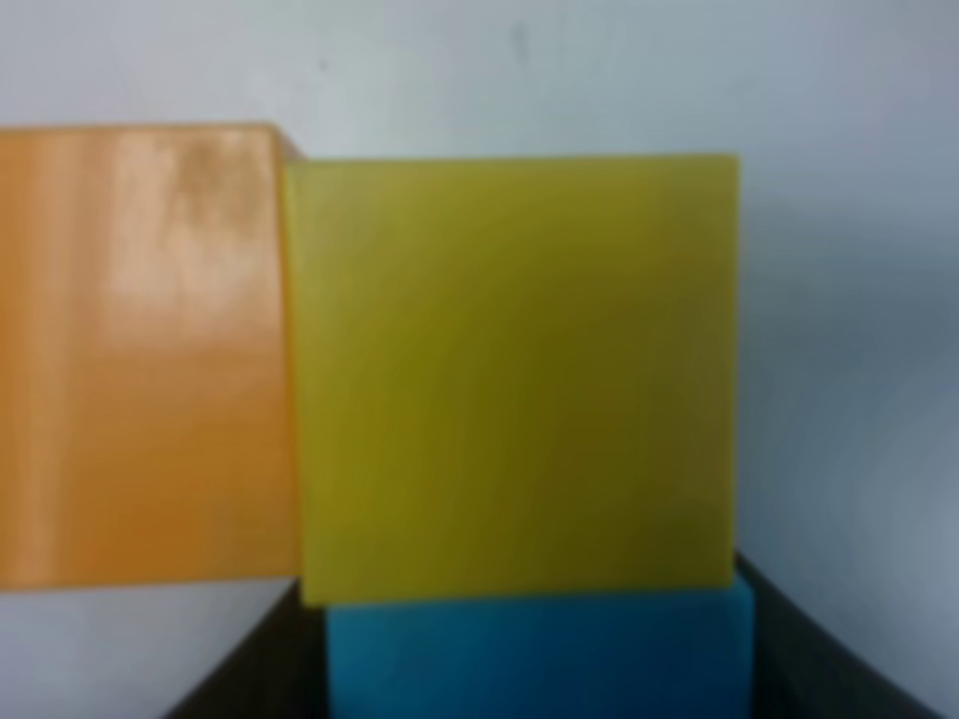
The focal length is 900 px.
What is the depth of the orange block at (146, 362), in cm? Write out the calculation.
Physical size ≈ 4.3 cm
Endpoints: (143, 128), (149, 582)
Apparent size = √((149 - 143)² + (582 - 128)²) = 454 px
Depth = focal length × physical size / apparent size = 900 × 4.3 / 454 = 8.5 cm
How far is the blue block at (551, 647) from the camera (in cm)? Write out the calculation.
Physical size ≈ 4.2 cm
Endpoints: (327, 647), (752, 647)
Apparent size = 752 - 327 = 425 px
Depth = focal length × physical size / apparent size = 900 × 4.2 / 425 = 8.9 cm
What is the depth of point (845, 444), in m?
0.128
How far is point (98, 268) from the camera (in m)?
0.085
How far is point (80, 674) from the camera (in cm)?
12.1
